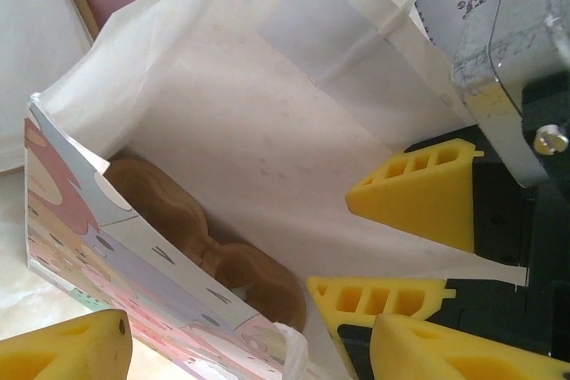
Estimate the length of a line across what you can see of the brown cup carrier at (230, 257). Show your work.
Physical span ~ 20.5 cm
Edge pixels: (111, 164), (305, 316)
Apparent span = sqrt((305 - 111)**2 + (316 - 164)**2) = 246 px
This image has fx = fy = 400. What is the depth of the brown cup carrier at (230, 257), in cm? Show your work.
Distance = focal length * physical span / apparent span = 400 * 20.5 / 246 = 33.3 cm
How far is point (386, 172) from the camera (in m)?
0.182
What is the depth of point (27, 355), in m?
0.072
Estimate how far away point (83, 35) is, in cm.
32.3
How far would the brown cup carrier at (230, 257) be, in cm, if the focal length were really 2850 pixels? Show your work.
Distance = focal length * physical span / apparent span = 2850 * 20.5 / 246 = 237.5 cm
